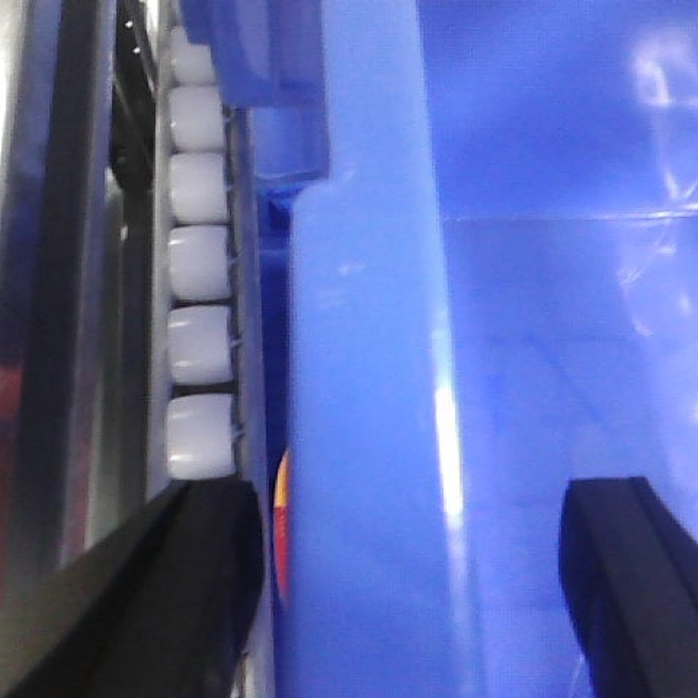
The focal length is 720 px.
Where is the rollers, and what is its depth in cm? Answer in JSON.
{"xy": [199, 262], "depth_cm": 29.1}
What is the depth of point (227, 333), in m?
0.279
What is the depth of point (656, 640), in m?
0.074
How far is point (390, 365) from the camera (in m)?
0.104
